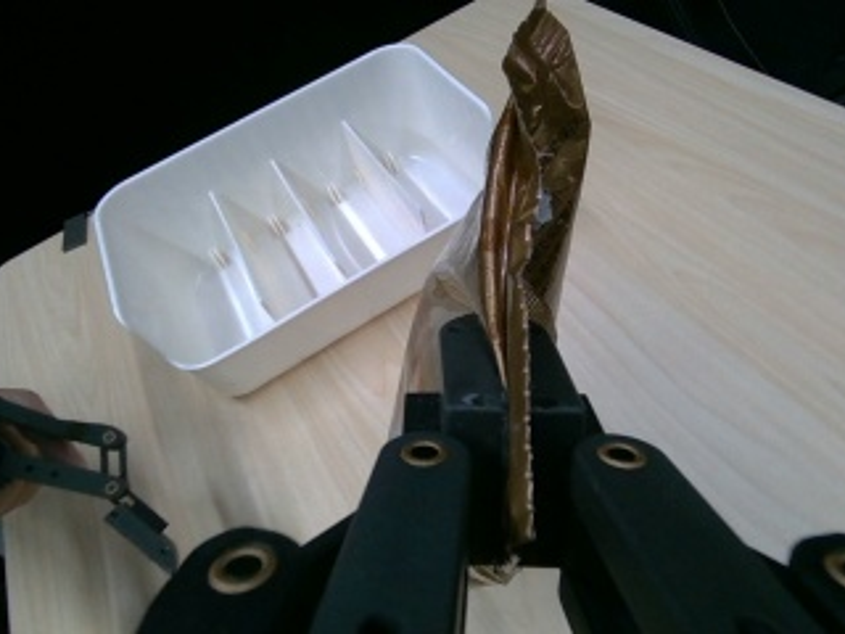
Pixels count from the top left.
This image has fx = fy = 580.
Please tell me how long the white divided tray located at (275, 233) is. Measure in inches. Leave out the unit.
9.3

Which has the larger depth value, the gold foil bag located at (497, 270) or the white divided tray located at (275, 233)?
white divided tray

